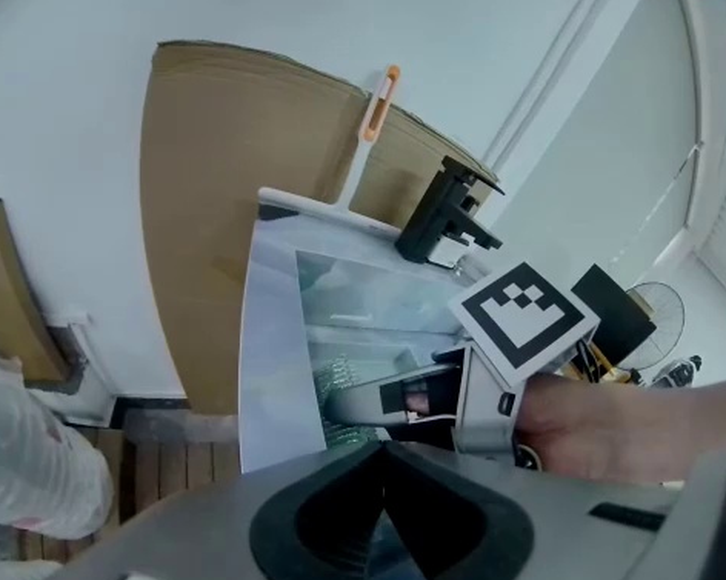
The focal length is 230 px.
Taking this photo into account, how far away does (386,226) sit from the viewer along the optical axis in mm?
410

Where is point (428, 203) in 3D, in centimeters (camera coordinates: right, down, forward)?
(10.2, -13.9, 35.8)

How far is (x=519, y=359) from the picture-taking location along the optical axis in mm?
96

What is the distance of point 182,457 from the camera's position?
0.569 metres

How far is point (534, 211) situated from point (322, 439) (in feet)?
3.453

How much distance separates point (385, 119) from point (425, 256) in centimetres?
23.1

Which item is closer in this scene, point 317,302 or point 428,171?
point 317,302

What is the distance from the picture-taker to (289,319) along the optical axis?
19.1 centimetres

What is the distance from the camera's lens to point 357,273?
327mm

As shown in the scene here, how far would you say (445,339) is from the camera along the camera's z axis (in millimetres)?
501

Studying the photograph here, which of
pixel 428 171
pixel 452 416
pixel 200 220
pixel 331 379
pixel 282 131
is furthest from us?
pixel 428 171

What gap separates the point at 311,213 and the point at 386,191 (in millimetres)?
139

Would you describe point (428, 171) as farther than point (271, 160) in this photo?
Yes

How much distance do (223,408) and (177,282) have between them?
1.885 feet

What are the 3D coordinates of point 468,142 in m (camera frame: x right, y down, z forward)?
(0.199, -0.297, 0.405)

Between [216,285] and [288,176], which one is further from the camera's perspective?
[216,285]

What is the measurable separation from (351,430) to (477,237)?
264 millimetres

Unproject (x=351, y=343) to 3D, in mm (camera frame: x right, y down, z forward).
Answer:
(-20, 89, 377)

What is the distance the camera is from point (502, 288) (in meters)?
0.124

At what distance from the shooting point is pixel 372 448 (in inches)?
3.42

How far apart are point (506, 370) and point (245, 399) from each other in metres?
0.149

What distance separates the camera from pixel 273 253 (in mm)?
254

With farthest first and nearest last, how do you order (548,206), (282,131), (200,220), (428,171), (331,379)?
(548,206) → (428,171) → (200,220) → (282,131) → (331,379)
